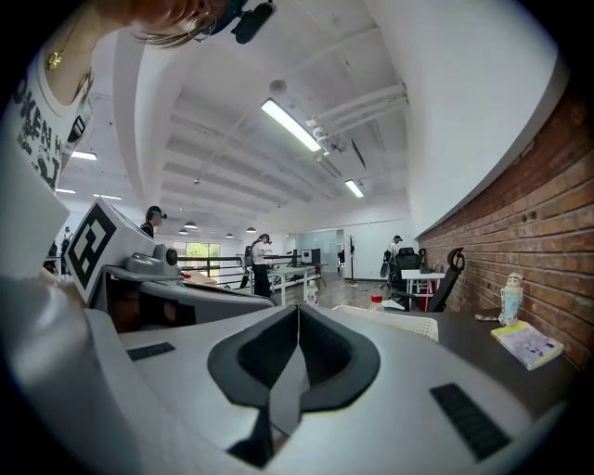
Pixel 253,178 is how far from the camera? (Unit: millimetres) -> 4109 millimetres
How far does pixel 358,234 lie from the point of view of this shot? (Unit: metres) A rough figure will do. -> 5.01 metres
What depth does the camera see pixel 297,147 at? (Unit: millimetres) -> 2884 millimetres
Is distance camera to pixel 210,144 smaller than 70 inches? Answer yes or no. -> no
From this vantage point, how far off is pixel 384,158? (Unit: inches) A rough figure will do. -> 108 inches
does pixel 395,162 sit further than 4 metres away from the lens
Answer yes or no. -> no
